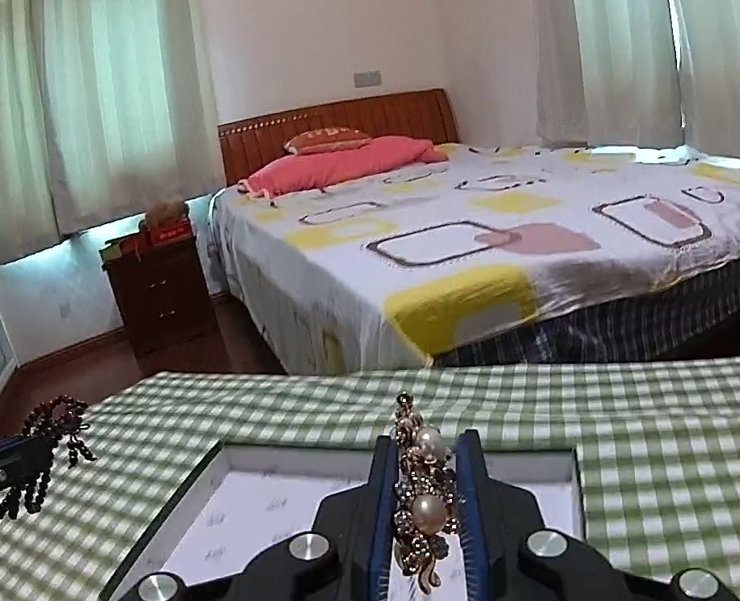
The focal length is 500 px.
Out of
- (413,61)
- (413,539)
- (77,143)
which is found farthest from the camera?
(413,61)

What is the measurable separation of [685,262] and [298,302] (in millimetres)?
772

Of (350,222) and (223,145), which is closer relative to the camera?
(350,222)

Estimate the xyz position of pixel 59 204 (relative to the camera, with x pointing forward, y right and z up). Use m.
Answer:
(2.064, -1.540, 0.488)

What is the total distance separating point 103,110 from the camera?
210.7cm

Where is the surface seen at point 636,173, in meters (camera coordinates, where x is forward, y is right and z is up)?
(1.349, 0.815, 0.410)

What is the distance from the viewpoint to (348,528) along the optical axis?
85mm

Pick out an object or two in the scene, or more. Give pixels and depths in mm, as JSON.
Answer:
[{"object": "bed", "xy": [522, 251], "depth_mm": 744}, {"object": "gold pearl brooch", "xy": [423, 501], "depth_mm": 110}]

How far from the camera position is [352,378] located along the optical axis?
616 millimetres

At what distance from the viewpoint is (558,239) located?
801mm

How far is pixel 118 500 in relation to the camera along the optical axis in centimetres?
44.4

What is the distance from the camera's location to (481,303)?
654 millimetres

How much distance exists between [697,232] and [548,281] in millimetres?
495

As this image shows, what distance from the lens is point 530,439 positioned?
414 millimetres

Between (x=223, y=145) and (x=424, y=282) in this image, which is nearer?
(x=424, y=282)

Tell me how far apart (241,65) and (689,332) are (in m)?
2.46

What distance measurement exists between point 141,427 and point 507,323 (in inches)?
20.21

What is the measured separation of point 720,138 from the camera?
1.29 m
